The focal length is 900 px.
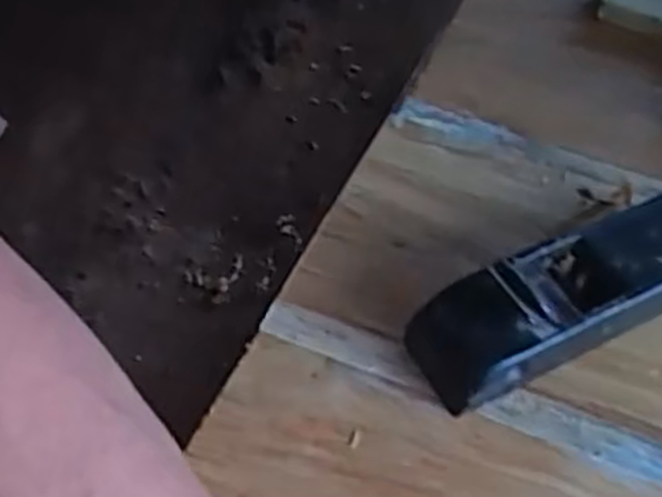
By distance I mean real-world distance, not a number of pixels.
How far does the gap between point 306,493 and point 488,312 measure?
0.138m

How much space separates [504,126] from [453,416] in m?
0.256

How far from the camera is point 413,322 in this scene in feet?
1.704

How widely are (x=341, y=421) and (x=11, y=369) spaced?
22.0 centimetres

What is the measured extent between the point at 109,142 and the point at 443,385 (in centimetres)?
120.0

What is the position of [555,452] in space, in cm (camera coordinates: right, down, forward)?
(12.3, 11.2, 49.5)

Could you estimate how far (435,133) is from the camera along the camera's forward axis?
66.5 centimetres

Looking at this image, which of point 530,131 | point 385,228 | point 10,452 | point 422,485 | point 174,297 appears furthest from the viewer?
point 174,297

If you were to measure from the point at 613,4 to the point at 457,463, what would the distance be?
45.6 cm

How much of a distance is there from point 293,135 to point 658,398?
1408 millimetres

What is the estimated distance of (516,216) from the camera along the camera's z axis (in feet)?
2.003

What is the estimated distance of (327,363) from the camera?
0.527 meters

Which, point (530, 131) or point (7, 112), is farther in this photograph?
point (7, 112)

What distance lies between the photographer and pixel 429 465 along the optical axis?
0.484 m

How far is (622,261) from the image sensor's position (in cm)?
53.1

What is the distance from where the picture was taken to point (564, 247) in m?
0.545

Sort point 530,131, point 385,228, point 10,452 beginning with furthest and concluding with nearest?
point 530,131, point 385,228, point 10,452

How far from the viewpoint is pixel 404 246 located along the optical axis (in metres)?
0.589

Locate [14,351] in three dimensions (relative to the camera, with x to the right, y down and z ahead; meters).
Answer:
(-0.115, 0.037, 0.329)

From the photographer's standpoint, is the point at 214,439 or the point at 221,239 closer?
the point at 214,439

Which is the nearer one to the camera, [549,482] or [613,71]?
[549,482]

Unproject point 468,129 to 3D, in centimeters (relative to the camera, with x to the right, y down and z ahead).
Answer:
(10.2, -8.9, 66.8)

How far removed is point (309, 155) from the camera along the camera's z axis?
1863mm
